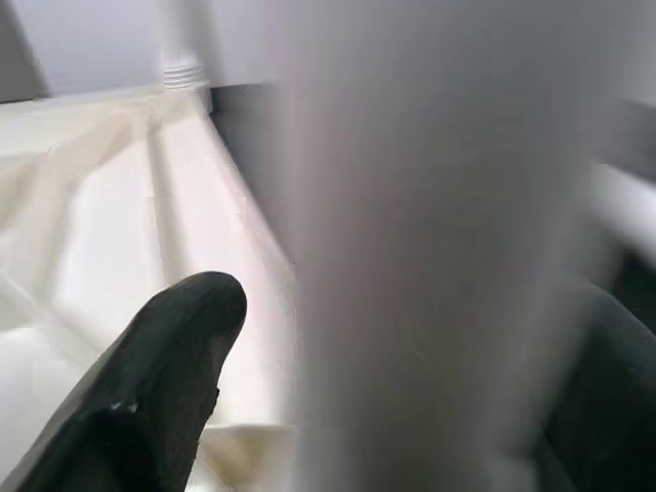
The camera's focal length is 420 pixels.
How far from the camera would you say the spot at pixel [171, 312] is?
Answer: About 75 mm.
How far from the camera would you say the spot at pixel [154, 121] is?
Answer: About 452 mm.
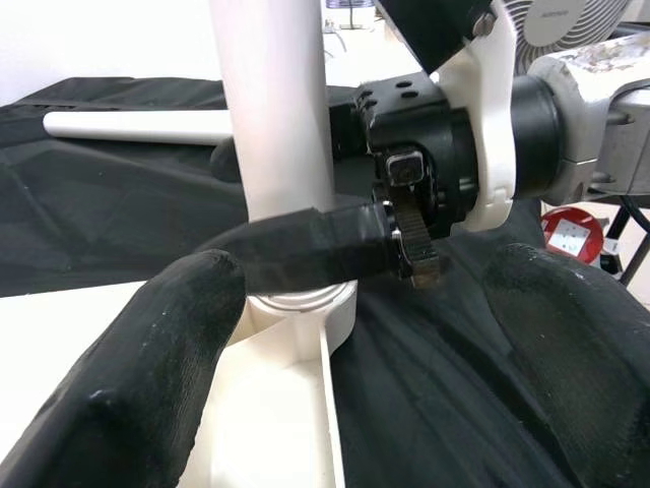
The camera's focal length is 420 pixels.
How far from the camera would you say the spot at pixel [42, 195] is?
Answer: About 365 mm.
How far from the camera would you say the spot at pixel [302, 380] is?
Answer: About 201 mm.
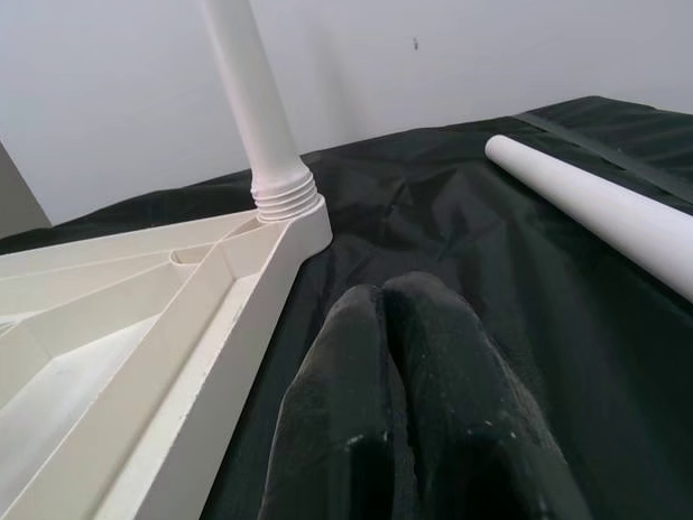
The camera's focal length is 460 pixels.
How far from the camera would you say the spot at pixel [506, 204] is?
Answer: About 364 mm.
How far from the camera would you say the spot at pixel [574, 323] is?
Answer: About 232 mm.
